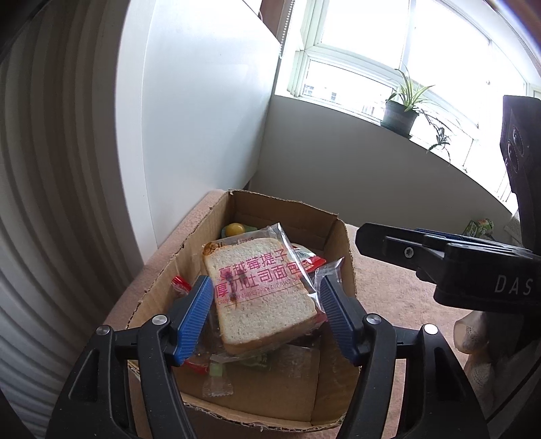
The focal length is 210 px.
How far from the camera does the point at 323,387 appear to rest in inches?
5.38

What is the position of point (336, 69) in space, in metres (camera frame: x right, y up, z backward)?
(0.484, 1.080, -1.088)

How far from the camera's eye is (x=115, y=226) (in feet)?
0.644

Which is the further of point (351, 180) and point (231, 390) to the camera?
point (351, 180)

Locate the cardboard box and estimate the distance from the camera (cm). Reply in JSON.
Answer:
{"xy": [338, 388], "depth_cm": 11.9}

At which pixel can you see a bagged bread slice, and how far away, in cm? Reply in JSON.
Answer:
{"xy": [260, 297], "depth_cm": 16.3}

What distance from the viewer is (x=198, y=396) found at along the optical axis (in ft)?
0.401

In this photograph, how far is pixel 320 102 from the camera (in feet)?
4.077

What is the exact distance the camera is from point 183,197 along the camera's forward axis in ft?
1.018

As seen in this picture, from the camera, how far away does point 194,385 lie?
129mm

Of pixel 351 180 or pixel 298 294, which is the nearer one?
pixel 298 294

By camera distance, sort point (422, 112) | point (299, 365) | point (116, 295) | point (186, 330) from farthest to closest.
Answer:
point (422, 112), point (116, 295), point (299, 365), point (186, 330)

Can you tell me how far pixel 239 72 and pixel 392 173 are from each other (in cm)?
67.1

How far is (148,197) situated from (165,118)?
96 mm

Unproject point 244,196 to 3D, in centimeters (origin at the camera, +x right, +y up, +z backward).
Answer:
(-3.1, 4.0, -29.1)

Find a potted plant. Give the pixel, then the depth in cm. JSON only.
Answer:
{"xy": [399, 115], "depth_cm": 58.0}

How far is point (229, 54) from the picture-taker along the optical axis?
0.268 metres

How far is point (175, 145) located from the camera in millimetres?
242

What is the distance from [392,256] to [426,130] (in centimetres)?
172.9

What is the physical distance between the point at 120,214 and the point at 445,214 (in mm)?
1137
